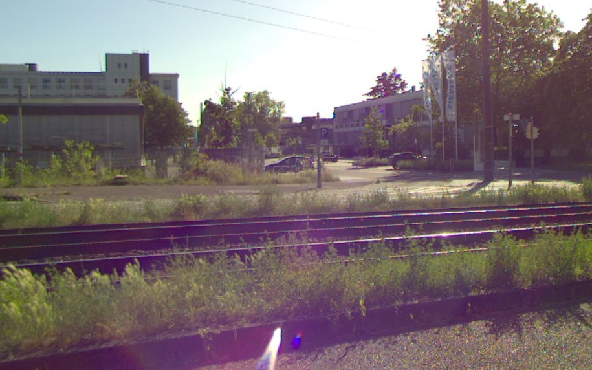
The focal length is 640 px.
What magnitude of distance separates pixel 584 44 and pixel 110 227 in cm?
4886

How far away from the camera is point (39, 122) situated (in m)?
45.1

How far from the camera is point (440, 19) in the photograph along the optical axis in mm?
64704

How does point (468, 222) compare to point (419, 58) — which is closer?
point (468, 222)

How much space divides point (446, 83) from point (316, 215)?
4479 centimetres

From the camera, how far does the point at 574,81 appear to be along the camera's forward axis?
4805cm

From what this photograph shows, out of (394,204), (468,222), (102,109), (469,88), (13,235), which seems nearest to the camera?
(13,235)

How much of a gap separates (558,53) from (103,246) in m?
48.3

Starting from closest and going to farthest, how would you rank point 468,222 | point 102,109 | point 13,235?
point 13,235
point 468,222
point 102,109

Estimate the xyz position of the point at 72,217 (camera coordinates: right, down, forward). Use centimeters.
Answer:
(-389, 53, 1180)

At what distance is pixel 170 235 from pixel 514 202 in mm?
9618

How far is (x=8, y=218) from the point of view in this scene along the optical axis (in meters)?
11.5

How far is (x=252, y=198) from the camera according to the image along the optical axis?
14040 millimetres

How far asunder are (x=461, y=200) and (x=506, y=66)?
4669cm

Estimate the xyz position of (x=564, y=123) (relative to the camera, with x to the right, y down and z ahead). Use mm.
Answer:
(21283, -4662, 48352)

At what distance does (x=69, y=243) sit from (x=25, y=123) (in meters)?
38.6

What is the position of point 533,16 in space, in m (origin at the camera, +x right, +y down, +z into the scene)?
(23.43, -15.91, 59.92)

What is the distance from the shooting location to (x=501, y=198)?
52.1ft

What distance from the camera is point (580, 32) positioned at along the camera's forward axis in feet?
156

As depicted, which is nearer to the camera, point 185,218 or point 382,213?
point 185,218

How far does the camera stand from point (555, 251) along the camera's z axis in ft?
21.3

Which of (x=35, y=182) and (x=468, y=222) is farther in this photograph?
(x=35, y=182)

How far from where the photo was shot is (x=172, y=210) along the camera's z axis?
497 inches
